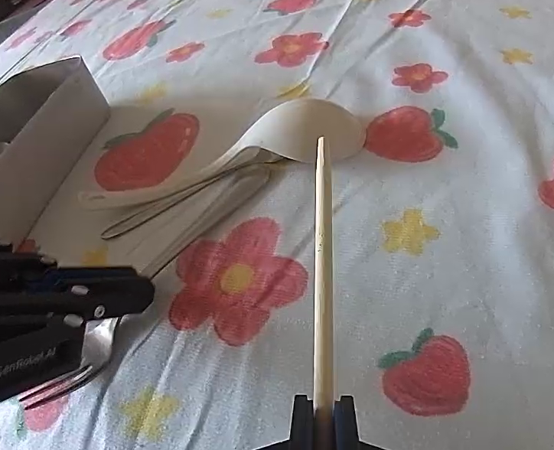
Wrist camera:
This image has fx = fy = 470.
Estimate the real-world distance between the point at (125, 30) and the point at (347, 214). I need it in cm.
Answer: They're about 41.5 centimeters apart.
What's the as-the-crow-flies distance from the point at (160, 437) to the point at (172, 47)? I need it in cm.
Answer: ~36.0 centimeters
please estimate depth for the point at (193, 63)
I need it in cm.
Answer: Approximately 38.5 centimeters.
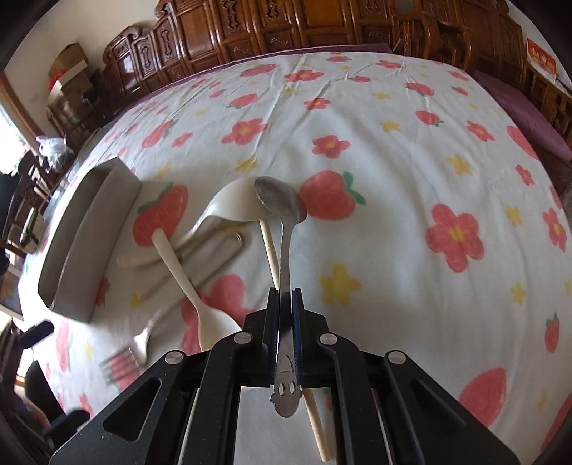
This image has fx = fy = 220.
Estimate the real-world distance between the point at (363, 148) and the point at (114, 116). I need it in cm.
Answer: They're about 189.7 centimeters apart.
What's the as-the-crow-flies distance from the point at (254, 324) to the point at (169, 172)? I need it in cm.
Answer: ~23.2 centimeters
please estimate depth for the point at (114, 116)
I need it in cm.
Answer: Approximately 111.5 centimeters.
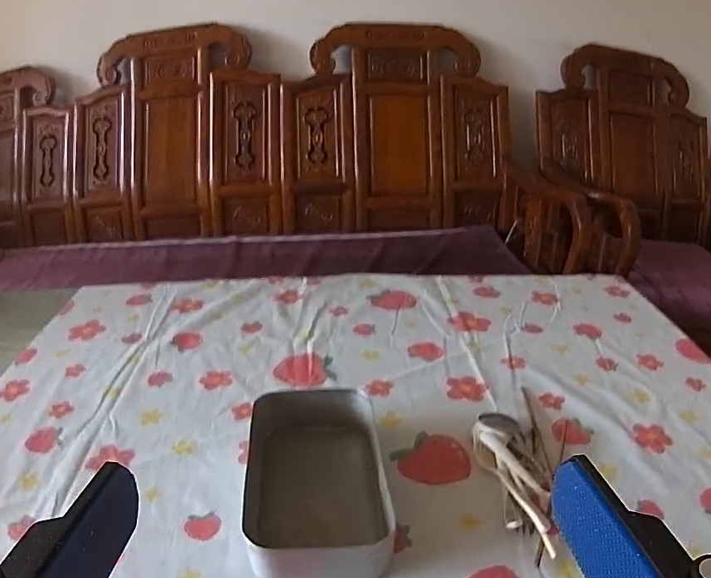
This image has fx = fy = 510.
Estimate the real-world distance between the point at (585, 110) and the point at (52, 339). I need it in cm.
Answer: They're about 161.4 centimeters apart.
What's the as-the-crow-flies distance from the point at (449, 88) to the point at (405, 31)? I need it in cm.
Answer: ~22.2 centimeters
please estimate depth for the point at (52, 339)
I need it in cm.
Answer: Approximately 73.0 centimeters.
